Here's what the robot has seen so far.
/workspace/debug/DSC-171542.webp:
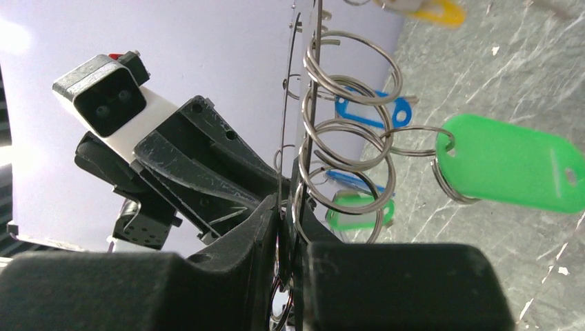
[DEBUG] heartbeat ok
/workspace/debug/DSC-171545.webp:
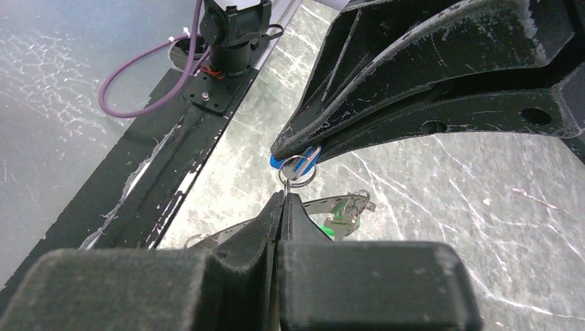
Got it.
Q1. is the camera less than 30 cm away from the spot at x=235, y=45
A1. no

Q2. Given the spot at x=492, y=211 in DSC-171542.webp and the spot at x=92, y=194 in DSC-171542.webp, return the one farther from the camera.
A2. spot at x=92, y=194 in DSC-171542.webp

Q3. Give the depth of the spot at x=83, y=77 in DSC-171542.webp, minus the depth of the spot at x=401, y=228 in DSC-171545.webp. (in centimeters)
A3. -24.4

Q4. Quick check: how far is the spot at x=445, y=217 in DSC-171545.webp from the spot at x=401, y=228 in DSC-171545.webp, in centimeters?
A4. 7.9

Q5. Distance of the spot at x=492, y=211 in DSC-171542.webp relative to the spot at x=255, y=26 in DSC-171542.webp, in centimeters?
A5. 56.0

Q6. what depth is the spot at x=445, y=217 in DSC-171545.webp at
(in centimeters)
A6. 45.8

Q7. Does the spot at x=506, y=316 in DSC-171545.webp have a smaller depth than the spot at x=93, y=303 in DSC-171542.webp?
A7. no

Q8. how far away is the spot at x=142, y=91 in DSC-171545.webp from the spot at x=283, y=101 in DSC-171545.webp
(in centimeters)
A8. 21.8

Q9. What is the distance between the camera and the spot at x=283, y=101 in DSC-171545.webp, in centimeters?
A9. 50.4

